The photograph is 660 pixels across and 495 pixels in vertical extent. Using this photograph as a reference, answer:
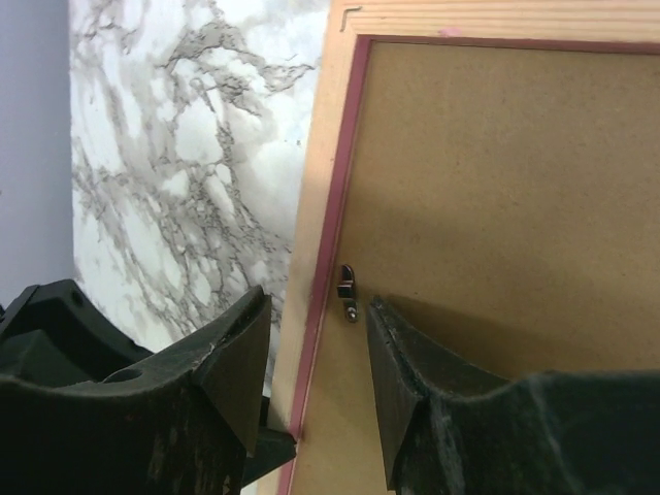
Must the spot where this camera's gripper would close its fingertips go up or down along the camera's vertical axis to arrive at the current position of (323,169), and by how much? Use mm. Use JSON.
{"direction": "up", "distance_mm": 50}

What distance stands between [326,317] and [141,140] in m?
0.227

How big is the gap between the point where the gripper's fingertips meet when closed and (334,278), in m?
0.021

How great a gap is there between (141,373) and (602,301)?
111 millimetres

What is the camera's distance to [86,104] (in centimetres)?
38.6

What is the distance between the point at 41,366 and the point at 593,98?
0.173 m

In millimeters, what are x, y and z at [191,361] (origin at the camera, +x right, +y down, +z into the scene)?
(-29, 23, 83)

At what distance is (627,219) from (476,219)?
3.8 cm

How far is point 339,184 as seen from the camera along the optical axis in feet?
0.508

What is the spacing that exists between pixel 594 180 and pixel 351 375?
113 millimetres

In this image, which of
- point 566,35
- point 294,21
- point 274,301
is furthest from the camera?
point 274,301

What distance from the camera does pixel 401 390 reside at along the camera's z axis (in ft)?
0.247

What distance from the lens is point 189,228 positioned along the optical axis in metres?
0.270

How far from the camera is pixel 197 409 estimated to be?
0.074 metres

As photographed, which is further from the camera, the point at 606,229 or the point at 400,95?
the point at 400,95

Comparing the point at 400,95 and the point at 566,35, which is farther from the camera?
the point at 400,95

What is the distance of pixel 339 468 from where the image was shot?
181mm

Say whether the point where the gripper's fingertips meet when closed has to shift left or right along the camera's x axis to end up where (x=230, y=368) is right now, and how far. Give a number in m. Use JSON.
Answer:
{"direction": "left", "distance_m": 0.019}

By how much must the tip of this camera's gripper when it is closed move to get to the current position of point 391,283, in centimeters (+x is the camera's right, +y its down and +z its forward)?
(2.7, -0.8, 0.0)

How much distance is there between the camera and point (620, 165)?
0.097 meters

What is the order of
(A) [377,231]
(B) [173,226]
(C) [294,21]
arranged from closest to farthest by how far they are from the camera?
(A) [377,231], (C) [294,21], (B) [173,226]

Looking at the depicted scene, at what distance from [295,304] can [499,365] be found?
8.6cm

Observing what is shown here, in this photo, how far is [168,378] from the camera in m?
0.071

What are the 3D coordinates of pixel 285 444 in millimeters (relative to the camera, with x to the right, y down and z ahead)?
(-22, 91, 187)

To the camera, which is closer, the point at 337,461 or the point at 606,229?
the point at 606,229

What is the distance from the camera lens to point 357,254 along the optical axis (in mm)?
158

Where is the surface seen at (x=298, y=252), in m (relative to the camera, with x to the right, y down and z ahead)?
(-0.015, 0.001, 0.171)
